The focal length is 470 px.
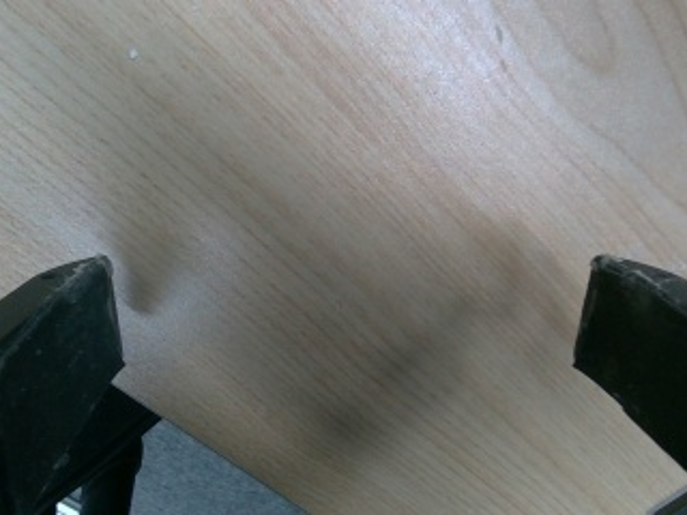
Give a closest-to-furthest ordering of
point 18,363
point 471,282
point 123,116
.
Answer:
point 18,363 → point 123,116 → point 471,282

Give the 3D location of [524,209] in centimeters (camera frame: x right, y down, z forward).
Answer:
(3.9, -1.1, 10.3)

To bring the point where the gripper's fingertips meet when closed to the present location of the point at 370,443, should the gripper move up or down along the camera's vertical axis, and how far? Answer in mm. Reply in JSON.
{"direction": "down", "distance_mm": 41}

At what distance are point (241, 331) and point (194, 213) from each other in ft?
0.10

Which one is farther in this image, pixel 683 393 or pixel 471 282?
pixel 471 282

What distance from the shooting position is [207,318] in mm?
104

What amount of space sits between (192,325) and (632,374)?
0.278 feet

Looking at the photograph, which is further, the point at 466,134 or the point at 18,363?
the point at 466,134

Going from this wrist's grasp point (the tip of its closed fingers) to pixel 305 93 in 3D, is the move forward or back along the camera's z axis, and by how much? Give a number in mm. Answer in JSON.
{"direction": "back", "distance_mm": 22}

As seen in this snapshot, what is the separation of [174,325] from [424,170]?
0.06 metres

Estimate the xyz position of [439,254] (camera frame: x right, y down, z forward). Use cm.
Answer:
(2.1, -0.1, 10.5)

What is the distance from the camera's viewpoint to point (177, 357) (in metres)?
0.11

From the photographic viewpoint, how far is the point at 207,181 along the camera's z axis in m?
0.09

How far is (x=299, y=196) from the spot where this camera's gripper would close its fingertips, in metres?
0.03

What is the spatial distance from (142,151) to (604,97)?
0.309 ft

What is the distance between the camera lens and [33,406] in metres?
0.06

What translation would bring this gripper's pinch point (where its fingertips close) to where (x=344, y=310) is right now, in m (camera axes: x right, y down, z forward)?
(-0.003, 0.006, -0.006)

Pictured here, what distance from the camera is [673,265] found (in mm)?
112

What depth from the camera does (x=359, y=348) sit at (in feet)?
0.36

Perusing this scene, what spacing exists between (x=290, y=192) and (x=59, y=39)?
51 millimetres

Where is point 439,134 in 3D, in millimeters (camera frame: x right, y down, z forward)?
(19, -25, 96)

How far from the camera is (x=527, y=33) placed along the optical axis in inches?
3.60

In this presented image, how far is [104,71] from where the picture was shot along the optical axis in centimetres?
8.5

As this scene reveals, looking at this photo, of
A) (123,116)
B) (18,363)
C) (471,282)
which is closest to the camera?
(18,363)

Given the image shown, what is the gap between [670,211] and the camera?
4.24 inches

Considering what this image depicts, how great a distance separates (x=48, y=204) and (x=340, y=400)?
78 mm
